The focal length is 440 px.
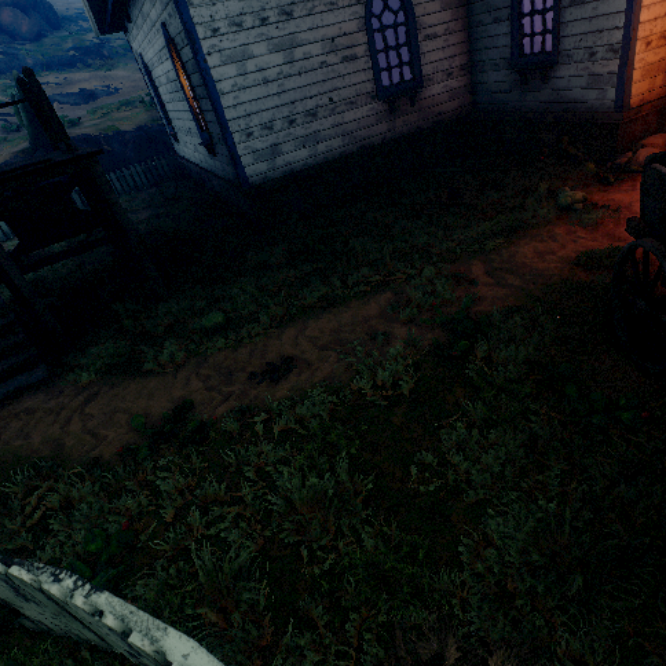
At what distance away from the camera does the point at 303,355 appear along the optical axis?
5.41 meters

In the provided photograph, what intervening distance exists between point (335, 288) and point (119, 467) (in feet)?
12.2

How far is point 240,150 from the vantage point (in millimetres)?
9171

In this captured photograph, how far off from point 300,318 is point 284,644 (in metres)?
4.15

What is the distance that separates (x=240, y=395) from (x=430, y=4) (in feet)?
30.8

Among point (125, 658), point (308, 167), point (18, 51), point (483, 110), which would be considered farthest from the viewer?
point (18, 51)

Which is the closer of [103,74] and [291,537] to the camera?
[291,537]

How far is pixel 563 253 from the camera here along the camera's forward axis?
5.89 m

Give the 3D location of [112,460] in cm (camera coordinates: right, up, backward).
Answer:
(-223, -132, -463)

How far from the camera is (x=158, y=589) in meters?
3.15

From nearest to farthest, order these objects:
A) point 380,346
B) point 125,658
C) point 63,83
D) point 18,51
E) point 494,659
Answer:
point 494,659 < point 125,658 < point 380,346 < point 63,83 < point 18,51

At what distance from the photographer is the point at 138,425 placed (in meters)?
4.64

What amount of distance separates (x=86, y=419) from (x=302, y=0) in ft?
26.9

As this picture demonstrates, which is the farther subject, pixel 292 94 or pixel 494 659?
pixel 292 94

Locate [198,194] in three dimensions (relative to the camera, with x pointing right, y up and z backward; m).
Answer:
(-4.28, 4.44, -15.00)

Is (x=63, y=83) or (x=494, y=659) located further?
(x=63, y=83)

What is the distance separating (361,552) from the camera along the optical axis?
303 cm

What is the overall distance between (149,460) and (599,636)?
3899 mm

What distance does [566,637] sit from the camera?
2.27 meters

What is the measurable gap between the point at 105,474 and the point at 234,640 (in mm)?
2221

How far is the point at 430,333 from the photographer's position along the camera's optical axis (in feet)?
16.7

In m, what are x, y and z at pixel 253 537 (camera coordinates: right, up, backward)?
(-0.60, -1.60, -3.40)

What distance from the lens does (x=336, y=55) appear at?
9.21 metres
